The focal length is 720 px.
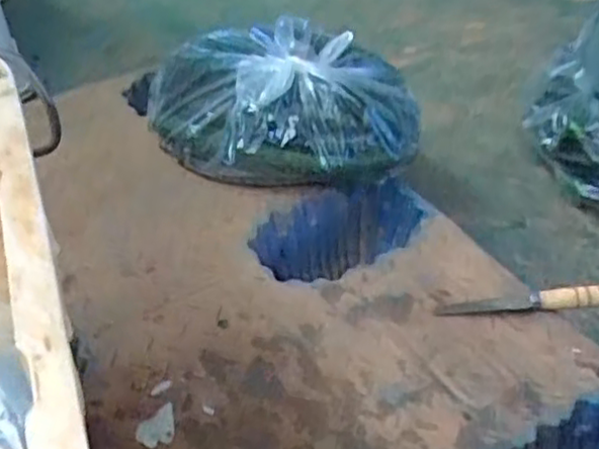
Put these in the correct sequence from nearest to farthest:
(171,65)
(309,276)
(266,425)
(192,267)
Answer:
(266,425), (192,267), (171,65), (309,276)

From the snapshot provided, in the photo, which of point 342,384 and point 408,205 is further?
point 408,205

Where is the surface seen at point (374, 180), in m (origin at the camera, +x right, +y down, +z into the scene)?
(0.105, -0.062, 1.016)

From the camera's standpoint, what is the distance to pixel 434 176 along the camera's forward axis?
4.221ft

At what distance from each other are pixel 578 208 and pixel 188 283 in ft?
2.56

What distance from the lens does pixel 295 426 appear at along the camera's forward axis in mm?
737

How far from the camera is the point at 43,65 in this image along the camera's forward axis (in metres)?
1.44

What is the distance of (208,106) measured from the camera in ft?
3.21

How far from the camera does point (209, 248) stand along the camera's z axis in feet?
2.98

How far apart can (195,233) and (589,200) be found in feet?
2.25

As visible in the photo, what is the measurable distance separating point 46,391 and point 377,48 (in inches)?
73.57

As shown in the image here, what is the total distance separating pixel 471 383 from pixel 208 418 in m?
0.28

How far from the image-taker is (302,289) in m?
0.87

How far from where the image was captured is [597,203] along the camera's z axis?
122.8 cm

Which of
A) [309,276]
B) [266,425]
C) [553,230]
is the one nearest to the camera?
[266,425]

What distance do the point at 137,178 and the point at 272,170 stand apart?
0.23 metres

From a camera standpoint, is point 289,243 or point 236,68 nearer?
point 236,68

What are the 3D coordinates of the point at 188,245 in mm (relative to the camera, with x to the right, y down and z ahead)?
(-141, 26, 914)

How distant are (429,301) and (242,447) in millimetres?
282

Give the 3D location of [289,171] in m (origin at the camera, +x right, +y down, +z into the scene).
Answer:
(-0.013, -0.071, 0.966)

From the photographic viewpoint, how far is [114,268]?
2.844ft

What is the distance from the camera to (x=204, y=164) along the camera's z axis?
1005 millimetres

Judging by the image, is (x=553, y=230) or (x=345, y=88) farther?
(x=553, y=230)
